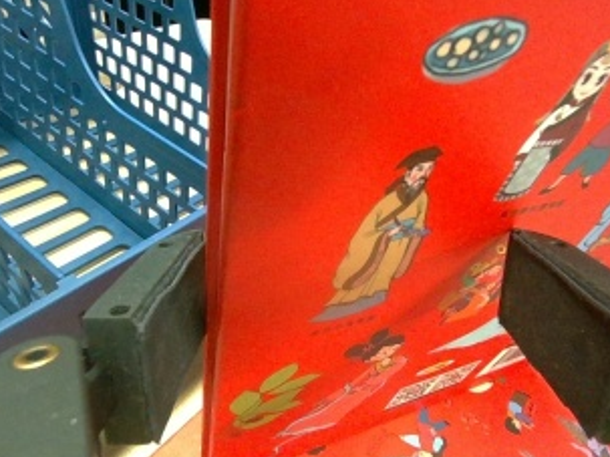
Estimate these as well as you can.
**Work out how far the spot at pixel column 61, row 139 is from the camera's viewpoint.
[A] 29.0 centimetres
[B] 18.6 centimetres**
[A]

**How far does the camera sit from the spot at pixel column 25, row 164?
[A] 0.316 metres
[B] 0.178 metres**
[A]

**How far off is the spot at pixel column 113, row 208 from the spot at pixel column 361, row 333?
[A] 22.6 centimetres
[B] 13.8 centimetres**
[A]

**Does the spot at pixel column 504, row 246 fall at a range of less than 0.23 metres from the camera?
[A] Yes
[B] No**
[A]

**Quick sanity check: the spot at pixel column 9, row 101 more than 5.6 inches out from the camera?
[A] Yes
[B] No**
[A]

